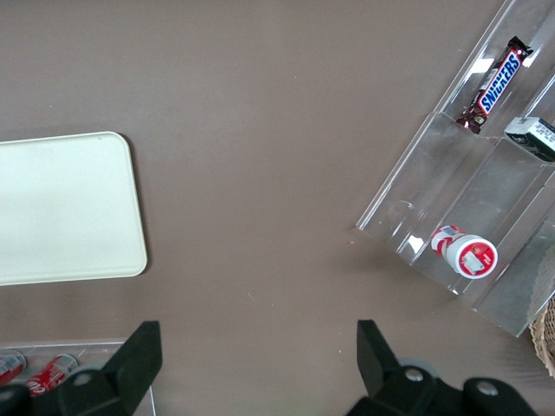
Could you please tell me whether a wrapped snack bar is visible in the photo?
Yes, there is a wrapped snack bar in the clear holder on the right.
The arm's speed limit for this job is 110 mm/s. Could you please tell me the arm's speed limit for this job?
The arm's speed limit is 110 mm/s.
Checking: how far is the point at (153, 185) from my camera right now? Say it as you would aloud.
twenty-four inches
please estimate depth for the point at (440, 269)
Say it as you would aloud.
twenty-three inches
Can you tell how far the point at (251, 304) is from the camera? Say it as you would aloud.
twenty-five inches
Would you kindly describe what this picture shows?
A robot gripper is above a brownish-grey surface with an off-white tray on the left, a clear divided holder with a few small packaged items on the right, and red cans in a clear container at the lower left.
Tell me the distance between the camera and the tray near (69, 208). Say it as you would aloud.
twenty-four inches
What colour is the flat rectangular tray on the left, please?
The flat tray is off-white.
